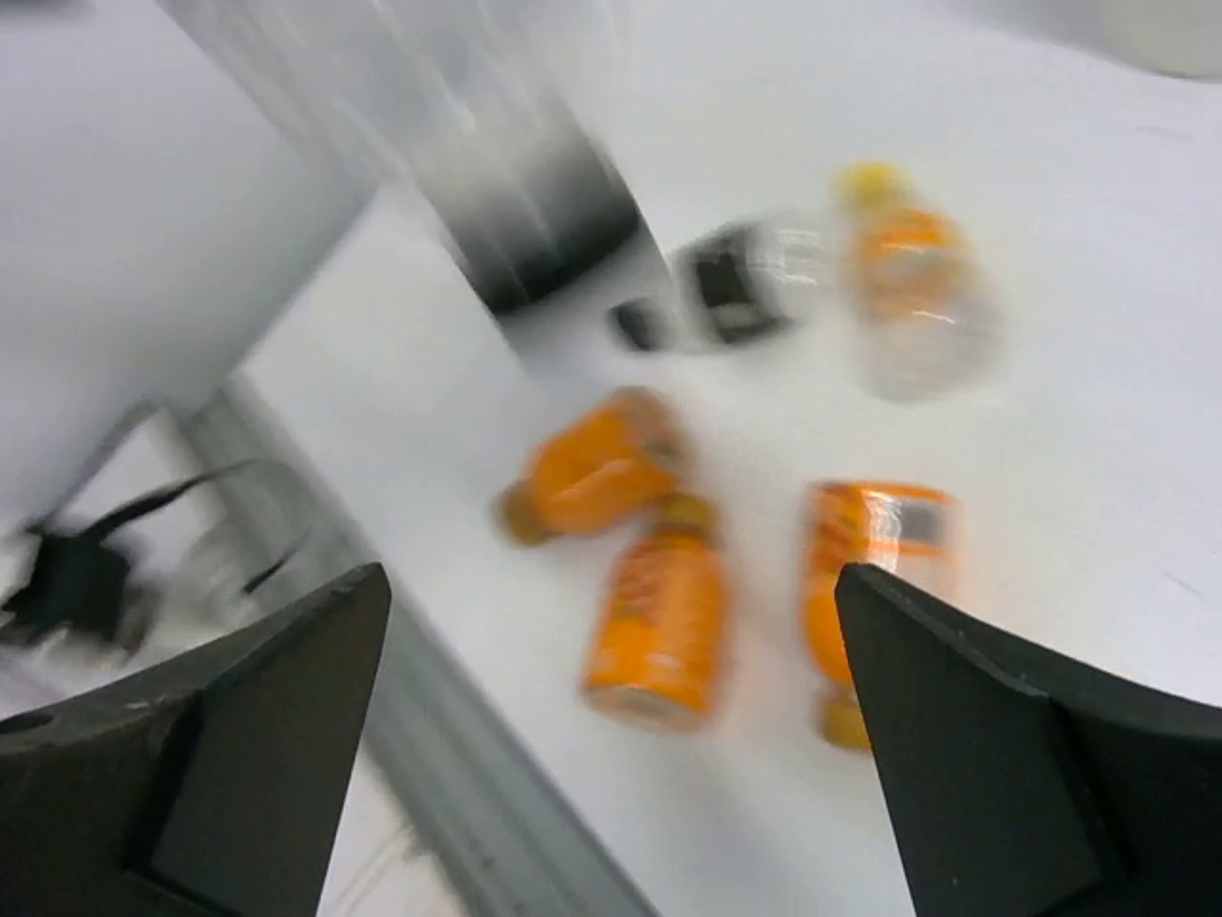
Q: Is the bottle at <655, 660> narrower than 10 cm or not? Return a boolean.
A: true
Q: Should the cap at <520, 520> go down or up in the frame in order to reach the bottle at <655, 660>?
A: down
